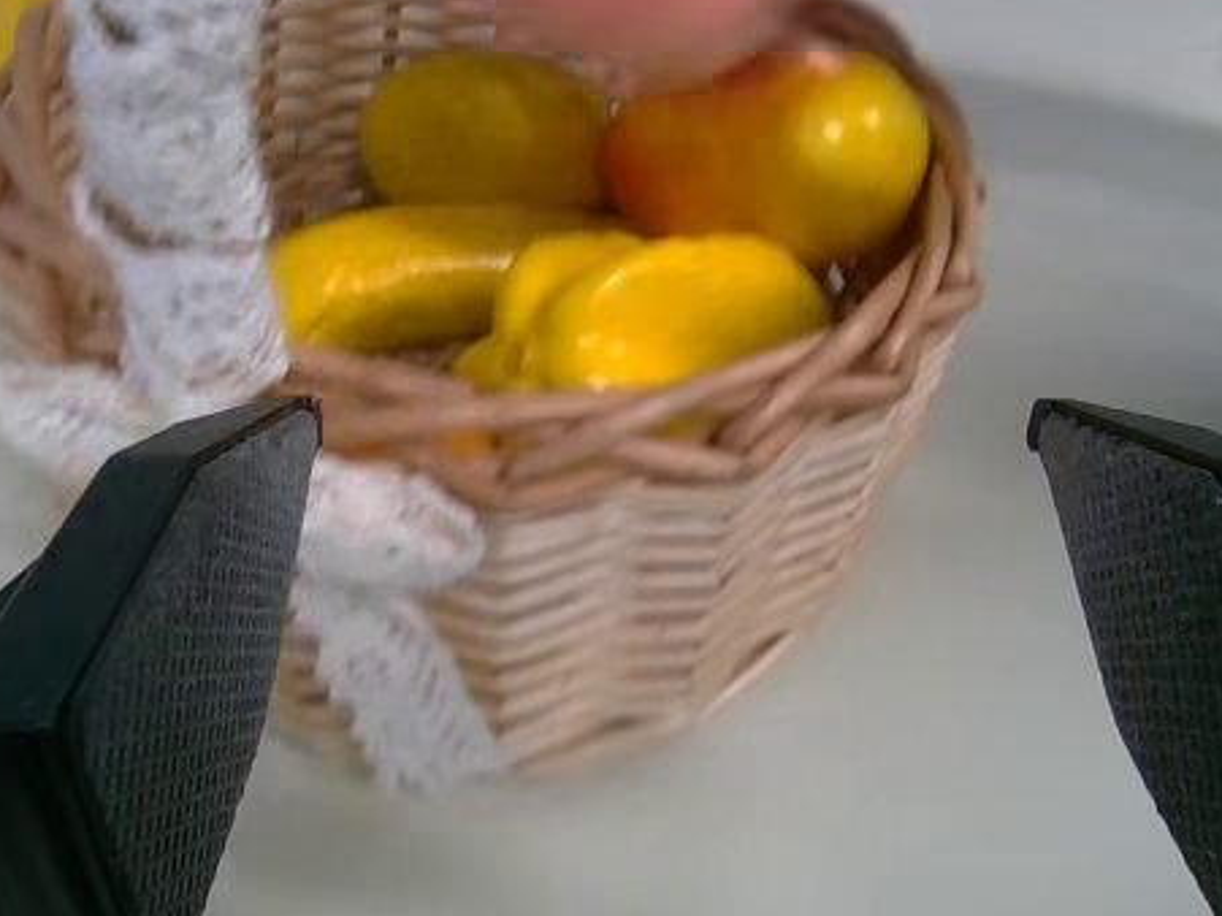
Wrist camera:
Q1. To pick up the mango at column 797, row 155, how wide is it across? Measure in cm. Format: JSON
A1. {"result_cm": 3.9}

